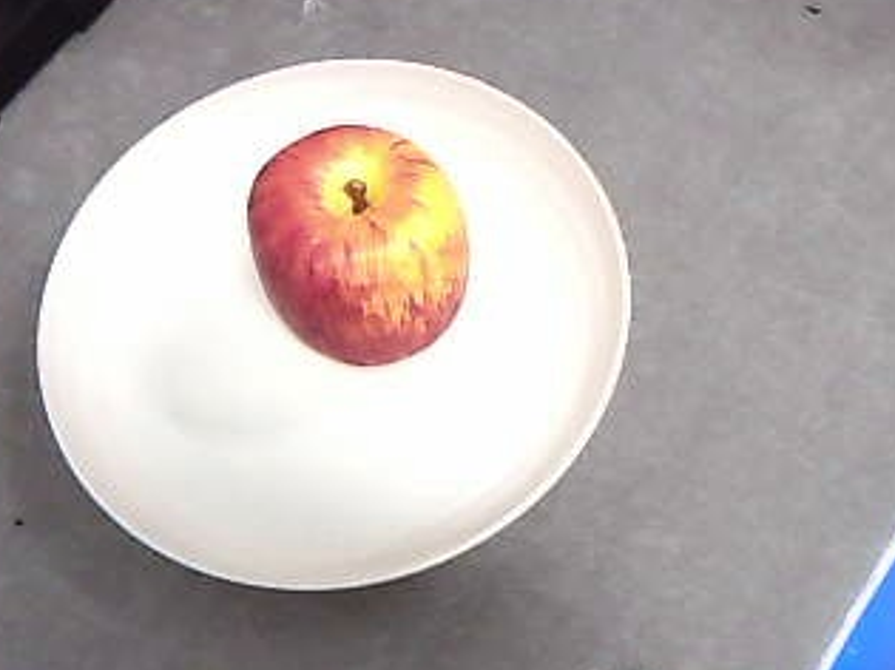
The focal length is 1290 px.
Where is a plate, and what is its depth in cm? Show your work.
Position in the image: (251, 458)
Opposite edges: (38, 325), (629, 325)
Span in pixels = 629 − 38 = 591 px
True span ≈ 20.1 cm
Depth = focal length × true span / span in pixels = 1290 × 20.1 / 591 = 43.9 cm
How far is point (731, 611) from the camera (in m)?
0.421
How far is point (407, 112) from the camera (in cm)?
47.6
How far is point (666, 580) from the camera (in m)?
0.426
